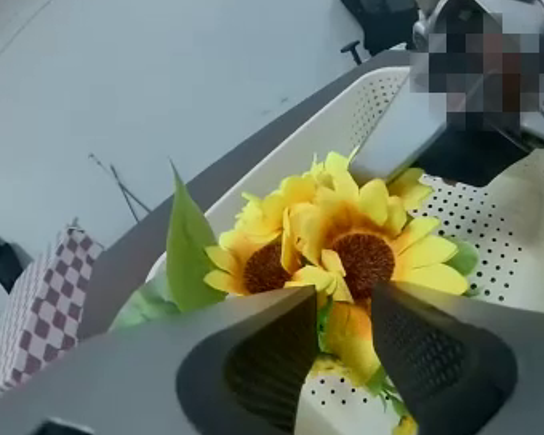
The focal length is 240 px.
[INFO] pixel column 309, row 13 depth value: 162 cm
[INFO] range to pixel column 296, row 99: 209 cm
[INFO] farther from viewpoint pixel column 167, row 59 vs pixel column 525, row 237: Pixel column 167, row 59
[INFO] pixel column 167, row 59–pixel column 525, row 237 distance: 221 cm
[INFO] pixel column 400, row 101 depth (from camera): 11 cm
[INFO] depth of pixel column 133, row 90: 172 cm
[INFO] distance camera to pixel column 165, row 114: 190 cm
